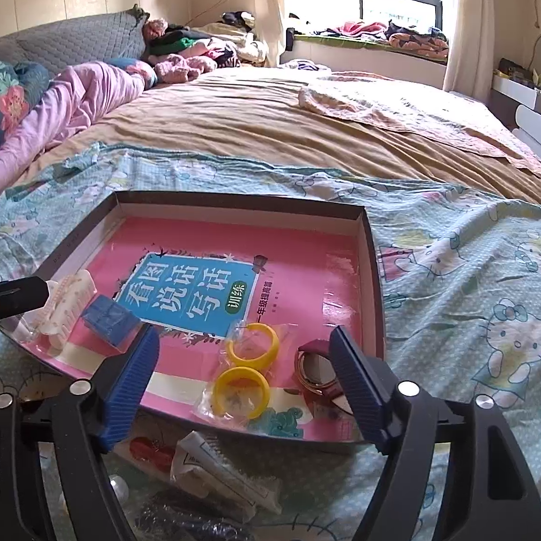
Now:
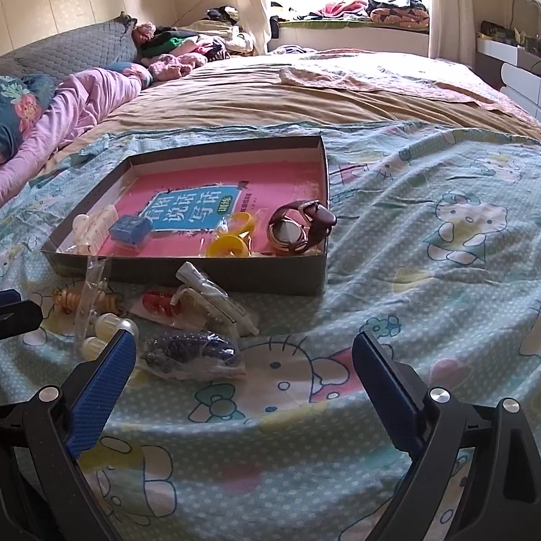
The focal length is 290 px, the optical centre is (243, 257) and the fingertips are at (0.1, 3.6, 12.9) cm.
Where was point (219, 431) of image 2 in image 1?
out of view
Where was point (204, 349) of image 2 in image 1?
out of view
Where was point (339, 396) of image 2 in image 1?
out of view
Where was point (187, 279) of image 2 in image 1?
[194, 453]
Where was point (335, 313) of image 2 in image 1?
[369, 479]
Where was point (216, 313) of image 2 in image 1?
[232, 495]
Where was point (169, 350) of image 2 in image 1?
[172, 533]
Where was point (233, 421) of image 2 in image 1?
out of view
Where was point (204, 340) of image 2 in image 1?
[220, 538]
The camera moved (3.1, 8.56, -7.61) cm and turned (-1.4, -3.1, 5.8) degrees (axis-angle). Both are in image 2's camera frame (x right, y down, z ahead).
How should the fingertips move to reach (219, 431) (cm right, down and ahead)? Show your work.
Match in image 1: out of view, so can't triangulate
Depth ≈ 13.5 cm
Right of the camera ≈ -1.3 cm
Down from the camera ≈ 9.4 cm
Offset = (right, down, depth) - fingertips = (-1.3, 9.4, 13.5) - (0.1, 3.6, 12.9) = (-1.4, 5.8, 0.6) cm
If I closed now, would that point be between the fingertips? no
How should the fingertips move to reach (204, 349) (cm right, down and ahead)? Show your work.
Match in image 1: out of view, so can't triangulate
Depth ≈ 16.6 cm
Right of the camera ≈ -2.3 cm
Down from the camera ≈ 5.5 cm
Offset = (right, down, depth) - fingertips = (-2.3, 5.5, 16.6) - (0.1, 3.6, 12.9) = (-2.4, 1.9, 3.7) cm
If I closed now, would that point be between the fingertips? no
